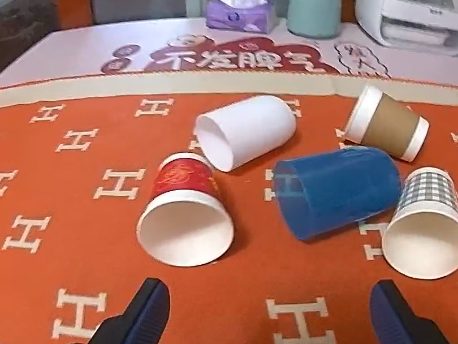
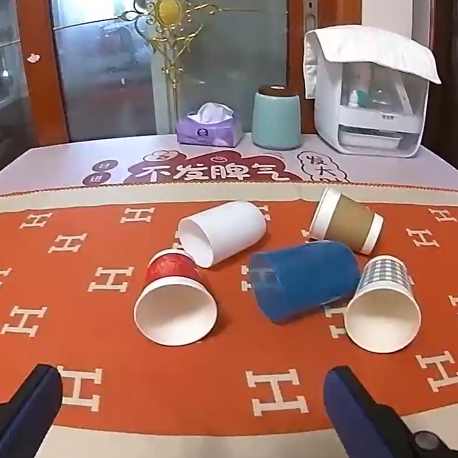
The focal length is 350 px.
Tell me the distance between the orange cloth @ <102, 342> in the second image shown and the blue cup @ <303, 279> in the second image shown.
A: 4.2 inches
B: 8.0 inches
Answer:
B
